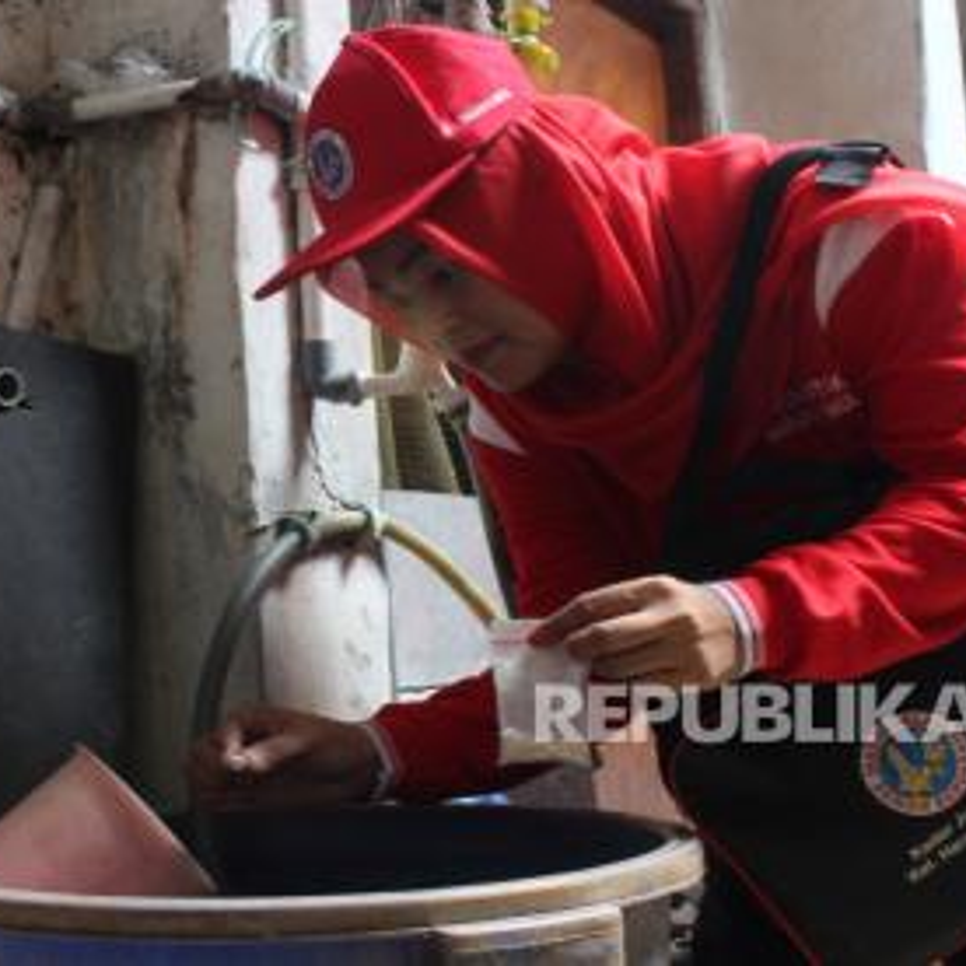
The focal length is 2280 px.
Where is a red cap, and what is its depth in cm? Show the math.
Location: (400, 131)
Edge pixels: (257, 295), (484, 36)
Size in the image = √((484 - 257)² + (295 - 36)²) = 344 px
Physical size ≈ 24.8 cm
Depth = focal length × physical size / size in the image = 2280 × 24.8 / 344 = 164.4 cm
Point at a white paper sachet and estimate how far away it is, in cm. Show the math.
Location: (523, 694)
Edge pixels: (512, 621), (547, 761)
Size in the image = √((547 - 512)² + (761 - 621)²) = 144 px
Physical size ≈ 9.7 cm
Depth = focal length × physical size / size in the image = 2280 × 9.7 / 144 = 153.6 cm
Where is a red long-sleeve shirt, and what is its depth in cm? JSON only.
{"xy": [831, 397], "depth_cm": 162.6}
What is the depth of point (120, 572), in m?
1.96
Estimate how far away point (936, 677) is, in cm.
164.6
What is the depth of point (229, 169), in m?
1.96
